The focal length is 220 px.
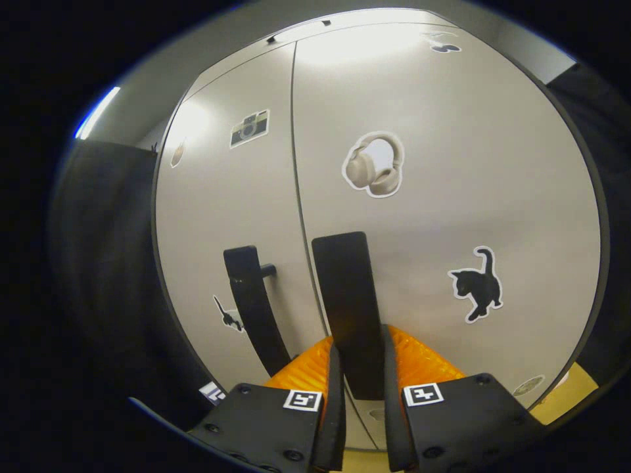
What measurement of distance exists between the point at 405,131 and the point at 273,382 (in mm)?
185

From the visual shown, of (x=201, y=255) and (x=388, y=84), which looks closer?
(x=388, y=84)

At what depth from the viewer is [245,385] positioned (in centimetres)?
6.9

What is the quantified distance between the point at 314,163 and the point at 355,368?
0.157 meters

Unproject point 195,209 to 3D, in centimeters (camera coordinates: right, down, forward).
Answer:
(-12.2, -3.1, 18.7)

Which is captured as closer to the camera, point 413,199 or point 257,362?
point 413,199

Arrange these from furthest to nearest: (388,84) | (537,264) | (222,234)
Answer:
1. (222,234)
2. (388,84)
3. (537,264)

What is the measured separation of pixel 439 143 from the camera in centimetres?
10.8

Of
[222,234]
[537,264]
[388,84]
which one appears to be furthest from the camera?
[222,234]

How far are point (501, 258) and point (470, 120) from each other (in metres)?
0.114

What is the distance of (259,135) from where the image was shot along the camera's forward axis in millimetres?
158

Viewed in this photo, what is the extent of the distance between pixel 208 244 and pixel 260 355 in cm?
11.9

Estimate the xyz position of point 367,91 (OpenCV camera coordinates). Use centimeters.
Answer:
(3.3, -12.9, 12.4)

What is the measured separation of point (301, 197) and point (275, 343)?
0.113 metres

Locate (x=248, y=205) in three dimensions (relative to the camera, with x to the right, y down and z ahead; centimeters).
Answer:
(-5.5, -2.8, 16.3)

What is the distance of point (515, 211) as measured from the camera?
0.299 feet

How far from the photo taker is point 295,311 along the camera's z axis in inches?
6.09

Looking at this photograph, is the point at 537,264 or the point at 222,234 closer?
the point at 537,264

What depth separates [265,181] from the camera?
0.513 feet

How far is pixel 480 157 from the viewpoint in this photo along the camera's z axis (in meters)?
0.099

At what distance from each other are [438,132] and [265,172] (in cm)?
13.1

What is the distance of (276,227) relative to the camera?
0.507 feet

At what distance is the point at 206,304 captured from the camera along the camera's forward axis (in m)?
0.191
